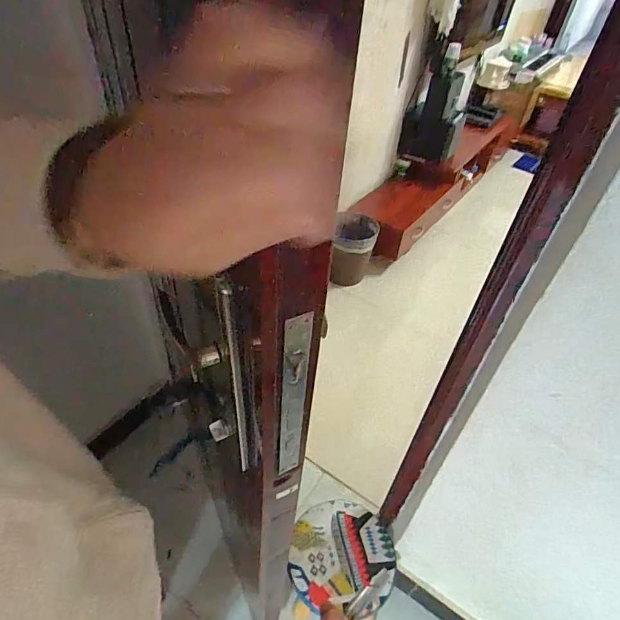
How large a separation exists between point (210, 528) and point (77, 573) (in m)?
1.050

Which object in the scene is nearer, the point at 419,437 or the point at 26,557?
the point at 26,557

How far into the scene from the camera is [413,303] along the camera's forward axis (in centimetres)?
211.9

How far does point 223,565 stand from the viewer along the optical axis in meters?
1.146

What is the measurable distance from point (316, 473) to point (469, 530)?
53.7 cm

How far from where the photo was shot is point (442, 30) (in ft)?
5.484

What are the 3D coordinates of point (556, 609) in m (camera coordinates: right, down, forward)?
(0.474, 0.579, 0.834)

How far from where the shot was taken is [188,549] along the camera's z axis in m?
1.175

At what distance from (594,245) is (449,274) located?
1.849 meters

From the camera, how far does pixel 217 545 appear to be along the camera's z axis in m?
1.176

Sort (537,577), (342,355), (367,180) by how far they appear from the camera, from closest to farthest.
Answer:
1. (537,577)
2. (342,355)
3. (367,180)

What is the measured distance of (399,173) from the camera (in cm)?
204.3

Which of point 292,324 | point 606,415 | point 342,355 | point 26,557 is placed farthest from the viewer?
point 342,355

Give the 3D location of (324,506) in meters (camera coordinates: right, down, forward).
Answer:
(0.036, 0.501, 1.092)

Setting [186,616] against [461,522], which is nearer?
[461,522]

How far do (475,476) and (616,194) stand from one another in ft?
1.739

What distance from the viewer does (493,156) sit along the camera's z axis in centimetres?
240.4

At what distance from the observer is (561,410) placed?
0.566 meters

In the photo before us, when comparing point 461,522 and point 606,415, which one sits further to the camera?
point 461,522

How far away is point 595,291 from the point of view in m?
0.472

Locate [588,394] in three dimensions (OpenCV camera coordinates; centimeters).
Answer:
(34.1, 10.4, 53.8)

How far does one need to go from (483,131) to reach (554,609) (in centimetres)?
209.1

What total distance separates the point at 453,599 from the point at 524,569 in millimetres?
252
